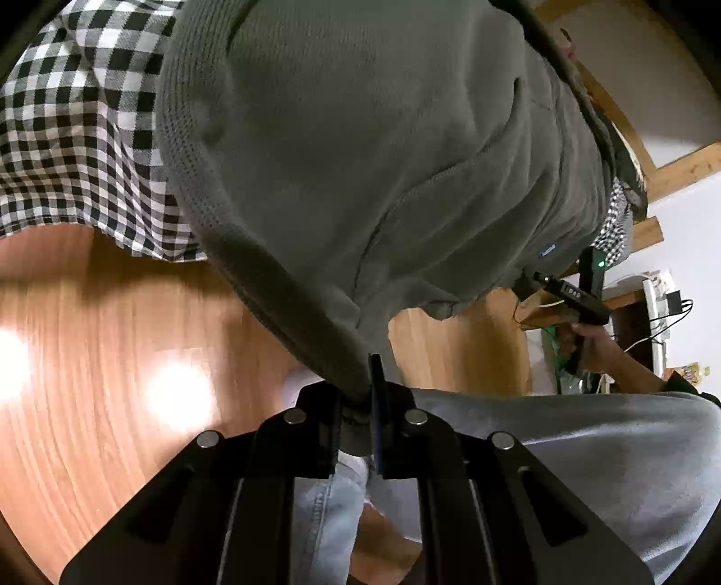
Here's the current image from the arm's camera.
Need depth of pixel (508, 226) from the camera. I need it in m.
0.187 meters.
Locate a large grey-green knit sweater with one point. Answer null if you can't see it.
(370, 149)
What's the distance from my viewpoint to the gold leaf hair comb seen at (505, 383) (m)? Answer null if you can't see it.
null
